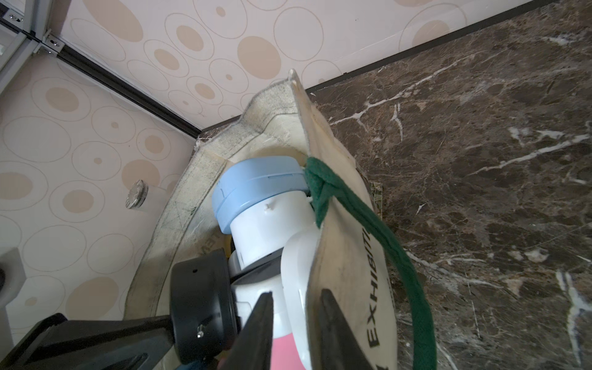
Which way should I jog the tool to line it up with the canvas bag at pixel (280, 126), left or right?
left
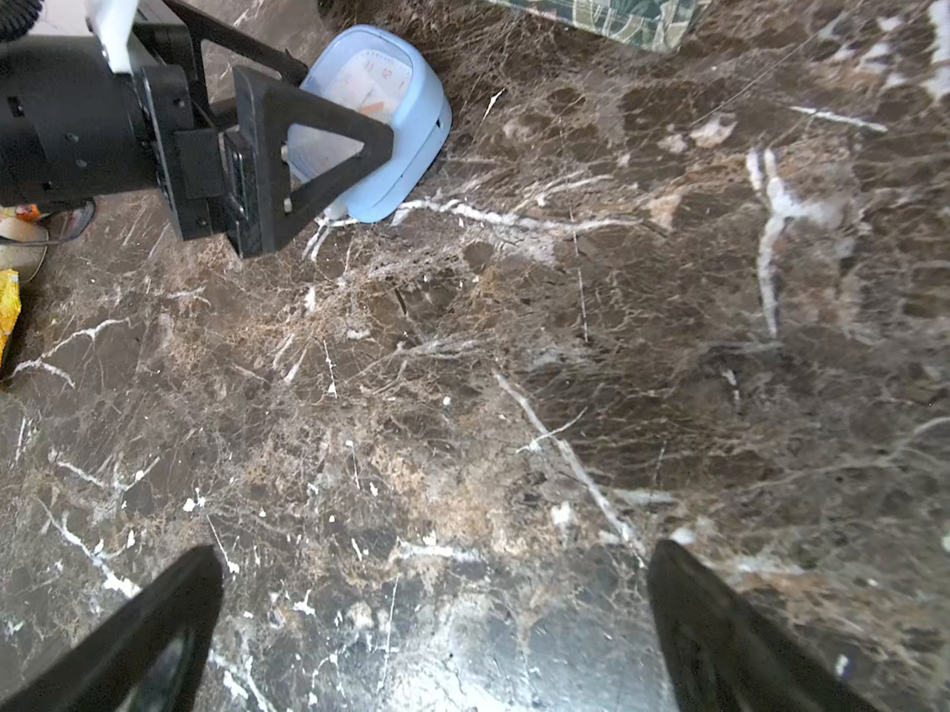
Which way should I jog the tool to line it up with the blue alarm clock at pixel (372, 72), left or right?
left
